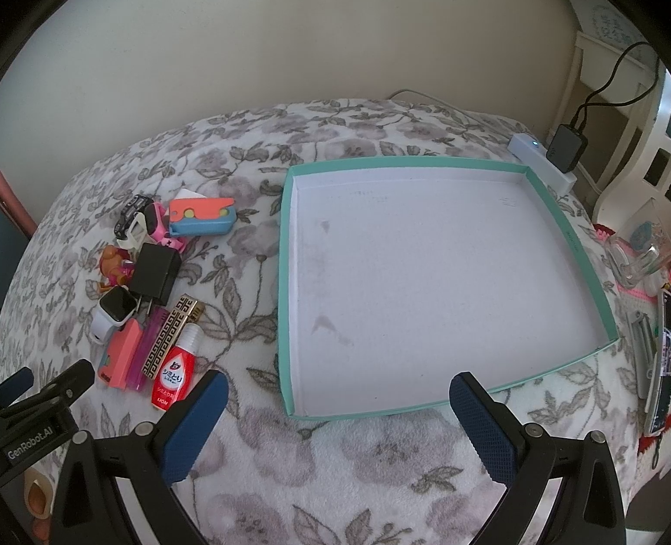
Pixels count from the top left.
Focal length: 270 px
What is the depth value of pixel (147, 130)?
18.8in, roughly.
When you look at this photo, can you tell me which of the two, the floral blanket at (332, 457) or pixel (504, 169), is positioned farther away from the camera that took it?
That would be pixel (504, 169).
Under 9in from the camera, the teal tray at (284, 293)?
yep
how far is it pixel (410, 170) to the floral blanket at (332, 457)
approx 10.8in
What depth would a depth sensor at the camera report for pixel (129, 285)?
Somewhere near 7.6in.
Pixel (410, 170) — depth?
It's 10.5in away.
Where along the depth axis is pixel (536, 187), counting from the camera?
Pixel (536, 187) sits about 9.7in away.
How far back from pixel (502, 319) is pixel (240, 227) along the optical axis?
3.0in.
